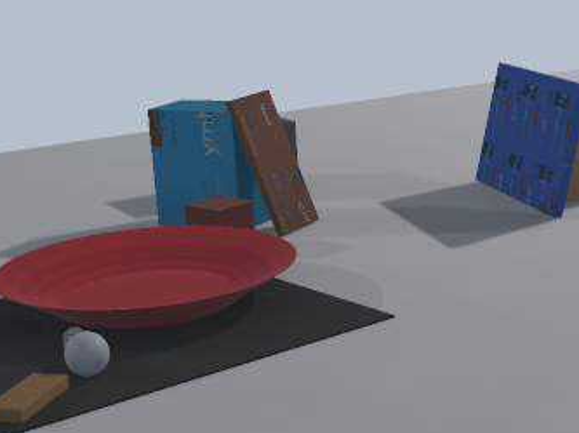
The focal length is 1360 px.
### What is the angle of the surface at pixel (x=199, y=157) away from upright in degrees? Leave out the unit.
0

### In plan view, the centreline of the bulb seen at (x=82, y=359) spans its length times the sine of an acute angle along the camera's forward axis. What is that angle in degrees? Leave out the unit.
68

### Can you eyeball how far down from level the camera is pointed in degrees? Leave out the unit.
14

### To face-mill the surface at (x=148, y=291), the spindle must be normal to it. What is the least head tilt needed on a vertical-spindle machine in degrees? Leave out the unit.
0

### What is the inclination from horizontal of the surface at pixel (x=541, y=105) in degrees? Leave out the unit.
76

